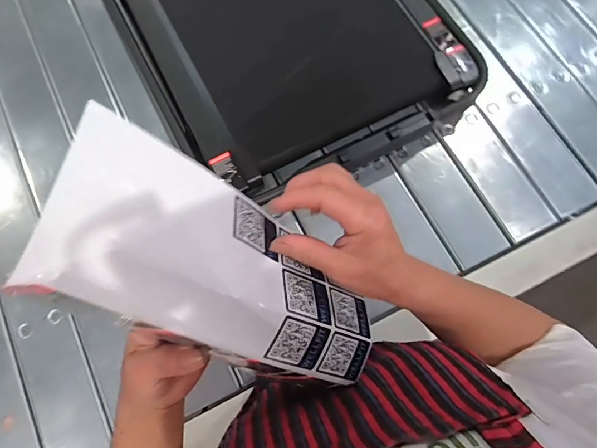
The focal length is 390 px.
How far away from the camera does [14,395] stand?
0.565 m

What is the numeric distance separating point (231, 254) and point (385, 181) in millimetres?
507

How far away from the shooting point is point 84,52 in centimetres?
75.9

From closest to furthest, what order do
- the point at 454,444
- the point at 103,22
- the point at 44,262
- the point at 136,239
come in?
the point at 44,262 → the point at 136,239 → the point at 454,444 → the point at 103,22

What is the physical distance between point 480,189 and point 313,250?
1.814 ft

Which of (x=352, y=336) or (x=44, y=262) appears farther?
(x=352, y=336)

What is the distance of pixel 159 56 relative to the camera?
2.267ft

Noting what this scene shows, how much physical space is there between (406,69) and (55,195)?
68.2 cm

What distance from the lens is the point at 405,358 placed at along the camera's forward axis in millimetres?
307

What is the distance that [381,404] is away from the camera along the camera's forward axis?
0.853ft

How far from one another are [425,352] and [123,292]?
0.754 ft

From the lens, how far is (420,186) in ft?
2.288

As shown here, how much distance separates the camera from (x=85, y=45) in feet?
2.507

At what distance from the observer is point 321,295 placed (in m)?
0.306

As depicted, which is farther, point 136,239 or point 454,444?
point 454,444

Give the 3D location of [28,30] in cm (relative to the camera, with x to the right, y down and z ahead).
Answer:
(-56.4, -40.3, 76.9)

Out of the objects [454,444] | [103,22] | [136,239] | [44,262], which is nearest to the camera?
[44,262]

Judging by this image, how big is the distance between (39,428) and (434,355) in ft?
1.958

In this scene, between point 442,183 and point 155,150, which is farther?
point 442,183

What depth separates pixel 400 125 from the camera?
65.0 centimetres

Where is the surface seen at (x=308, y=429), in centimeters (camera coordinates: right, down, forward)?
(0.6, 14.7, 27.9)

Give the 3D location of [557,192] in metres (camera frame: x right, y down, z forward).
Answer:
(0.466, -0.057, 0.740)

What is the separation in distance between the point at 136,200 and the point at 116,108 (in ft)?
2.040
